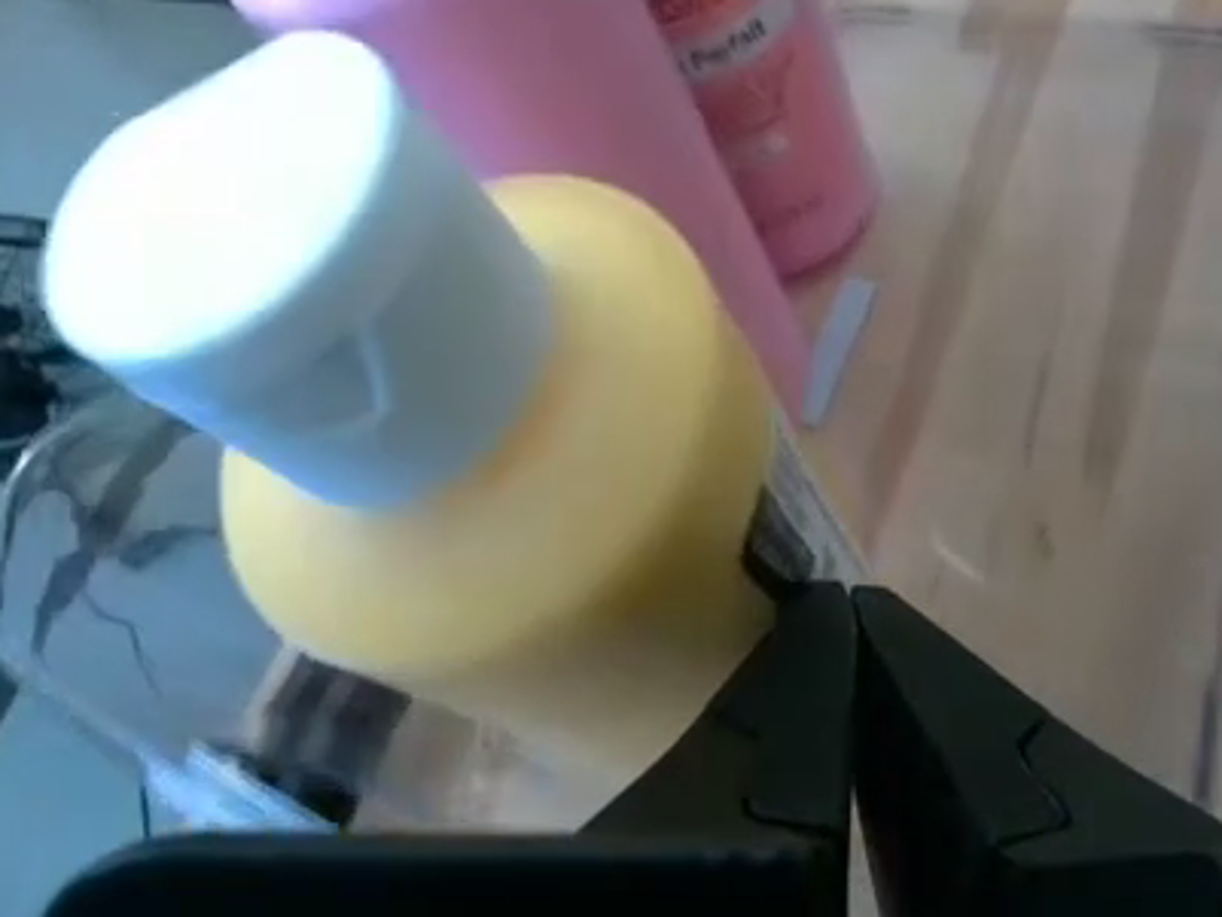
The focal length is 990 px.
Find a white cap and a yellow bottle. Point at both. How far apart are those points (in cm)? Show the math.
White cap: pixel (297, 284), depth ≈ 5.8 cm
Yellow bottle: pixel (458, 361), depth ≈ 7.0 cm
Gap across the image ≈ 0.7 cm
Depth gap = 7.0 − 5.8 = 1.2 cm
Distance = √(gap across the image² + depth gap²) = √(0.7² + 1.2²) = 1.4 cm
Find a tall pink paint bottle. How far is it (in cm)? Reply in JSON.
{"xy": [492, 7], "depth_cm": 12.4}
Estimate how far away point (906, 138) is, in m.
0.261
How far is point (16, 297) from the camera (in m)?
1.121
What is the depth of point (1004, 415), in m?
0.220
